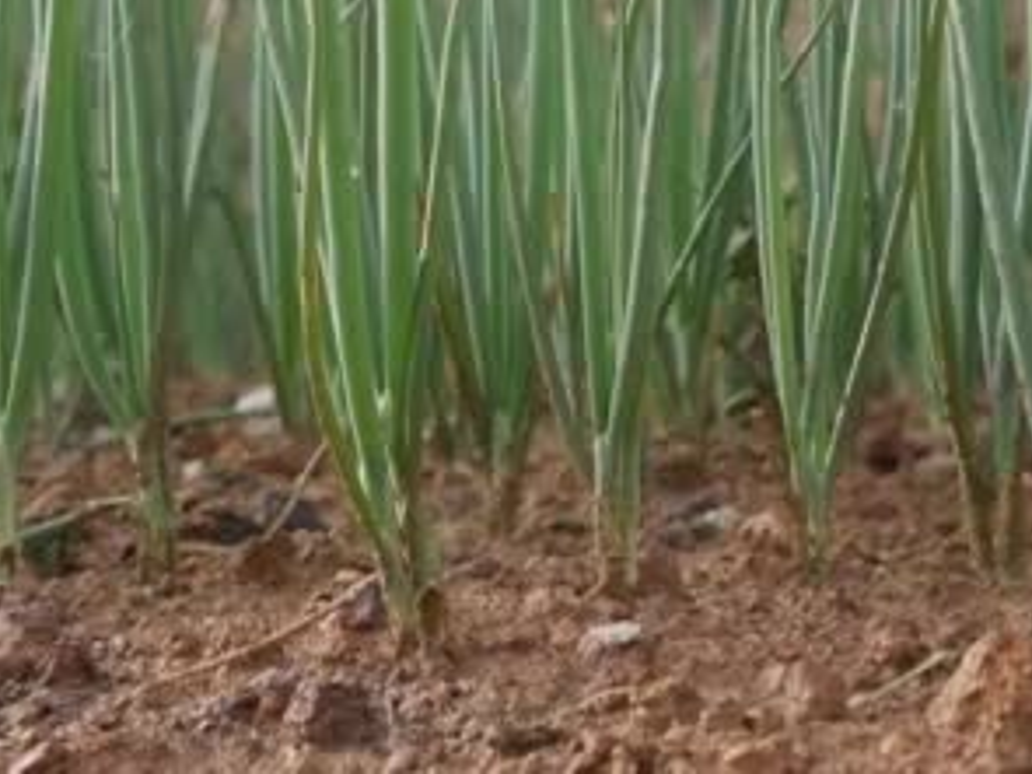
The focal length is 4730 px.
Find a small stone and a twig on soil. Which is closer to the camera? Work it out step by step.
Small stone: pixel (1002, 698), depth ≈ 131.3 cm
Twig on soil: pixel (257, 646), depth ≈ 152.6 cm
Depths: 131.3 < 152.6
Answer: small stone
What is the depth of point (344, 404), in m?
1.518
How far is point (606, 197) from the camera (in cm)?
169.9
